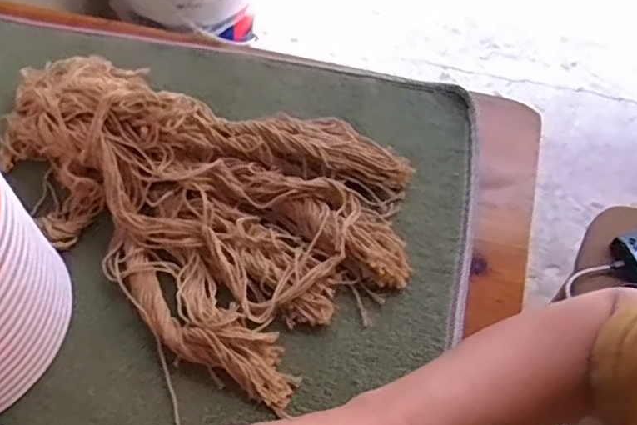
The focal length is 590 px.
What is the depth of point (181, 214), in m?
0.435
